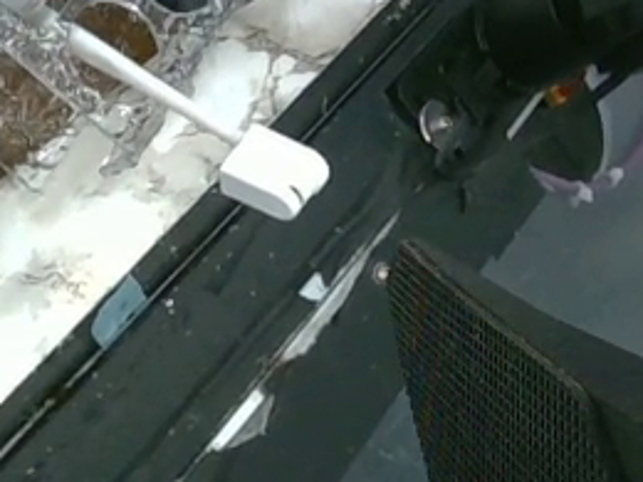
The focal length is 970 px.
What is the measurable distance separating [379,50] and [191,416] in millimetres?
238

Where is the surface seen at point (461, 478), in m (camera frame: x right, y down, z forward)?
(0.016, 0.028, 0.125)

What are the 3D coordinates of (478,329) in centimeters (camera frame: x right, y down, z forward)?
(1.7, 1.0, 11.7)

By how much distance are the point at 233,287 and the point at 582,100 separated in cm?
30.3

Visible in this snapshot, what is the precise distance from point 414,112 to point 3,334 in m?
0.267

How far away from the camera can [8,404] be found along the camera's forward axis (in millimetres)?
389

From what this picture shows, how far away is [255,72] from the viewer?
1.629 feet

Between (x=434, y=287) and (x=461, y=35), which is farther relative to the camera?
(x=461, y=35)

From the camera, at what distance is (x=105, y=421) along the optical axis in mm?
412

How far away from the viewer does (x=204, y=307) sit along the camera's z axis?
0.453 metres

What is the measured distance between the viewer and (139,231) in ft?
1.437

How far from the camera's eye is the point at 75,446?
40.3 centimetres

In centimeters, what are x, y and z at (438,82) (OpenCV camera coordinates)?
(6.6, -9.1, 56.8)

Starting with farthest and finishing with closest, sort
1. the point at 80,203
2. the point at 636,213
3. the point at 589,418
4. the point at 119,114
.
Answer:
the point at 636,213
the point at 80,203
the point at 119,114
the point at 589,418

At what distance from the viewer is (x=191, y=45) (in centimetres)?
34.3

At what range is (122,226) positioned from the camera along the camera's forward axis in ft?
1.420

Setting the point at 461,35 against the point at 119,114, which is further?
the point at 461,35

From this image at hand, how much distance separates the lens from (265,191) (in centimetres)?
29.3

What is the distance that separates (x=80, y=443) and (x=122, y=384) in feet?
0.104

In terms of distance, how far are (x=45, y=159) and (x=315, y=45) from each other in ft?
0.580

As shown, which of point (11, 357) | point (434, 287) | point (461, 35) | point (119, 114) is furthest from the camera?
point (461, 35)

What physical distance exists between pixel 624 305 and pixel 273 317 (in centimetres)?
26.0

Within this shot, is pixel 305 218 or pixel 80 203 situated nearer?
pixel 80 203
